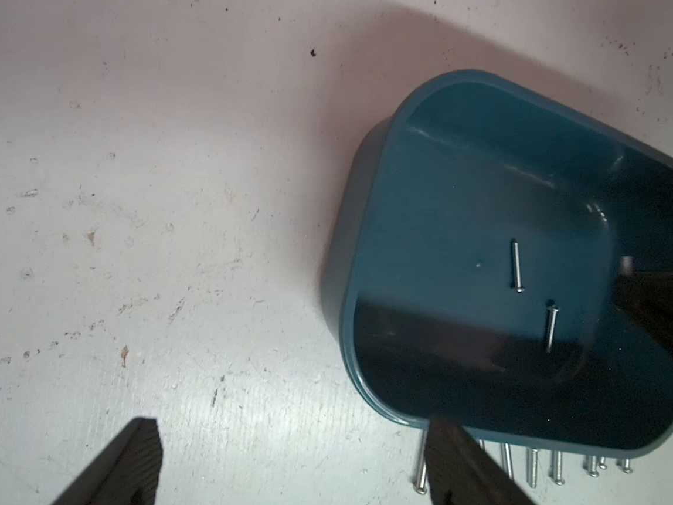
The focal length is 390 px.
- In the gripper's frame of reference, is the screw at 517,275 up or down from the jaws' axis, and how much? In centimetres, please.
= down: 6.9
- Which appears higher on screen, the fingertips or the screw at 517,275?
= the screw at 517,275
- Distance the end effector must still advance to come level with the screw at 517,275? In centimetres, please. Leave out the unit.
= 16.7
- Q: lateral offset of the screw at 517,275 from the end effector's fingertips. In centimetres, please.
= right: 16.0
